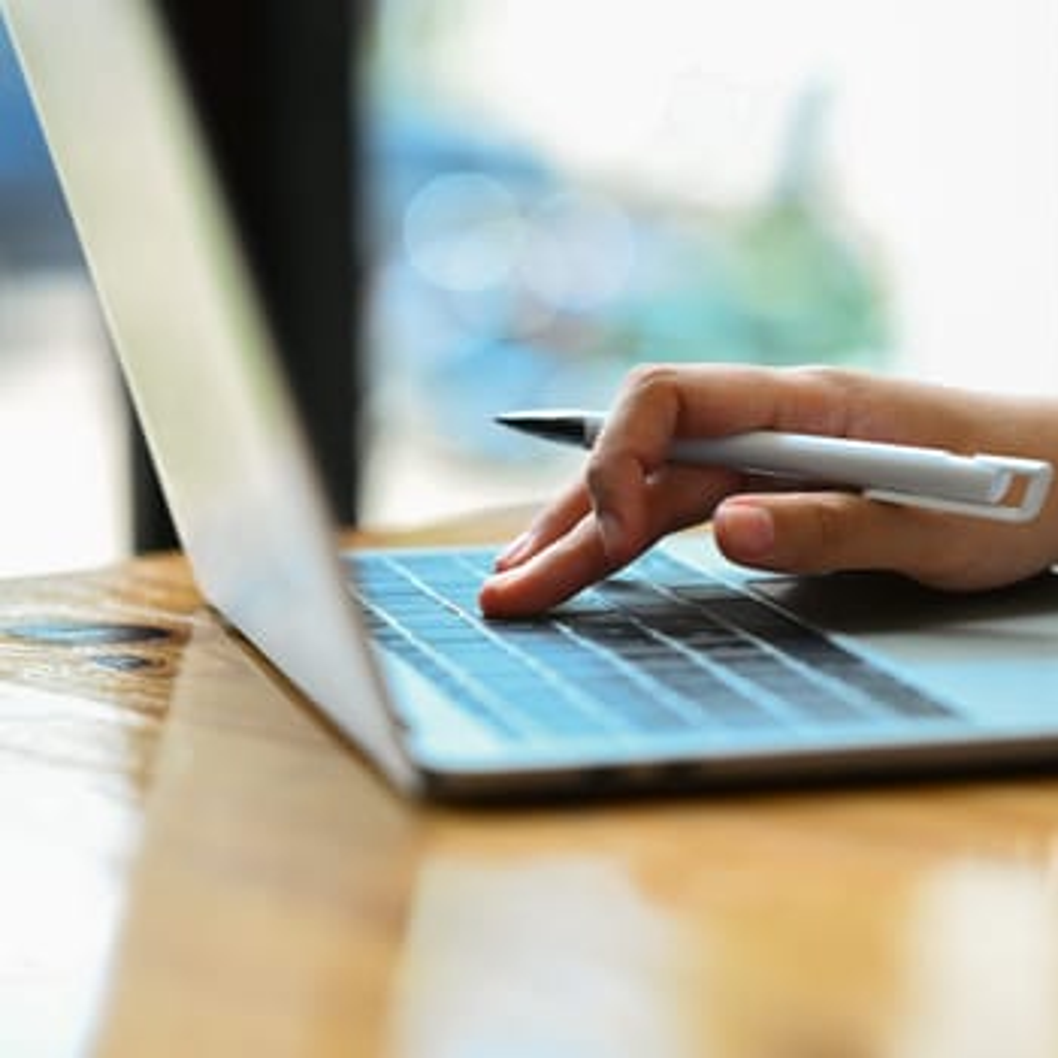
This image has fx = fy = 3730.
the white pen vs the pen clip, which is bigger irl
Answer in a sentence.
=> The white pen is physically larger.
Could you tell me whether the white pen would fit into a gap 2.2 cm wide?
=> Yep
If you measured straight from the laptop keyboard located at (627, 654) to the white pen located at (841, 464) with a ruler, what would you get? Measure in centimeters. Answer in a sentence.
=> I get 8.3 cm.
Distance from the laptop trackpad located at (996, 618) to the pen clip located at (996, 503)? Measure in centimeters. Tell me briefly.
=> Around 3.1 cm, point to point.
Give me the range from the camera to the pen clip. Measure in centimeters. Tell me briefly.
=> Roughly 82.9 cm.
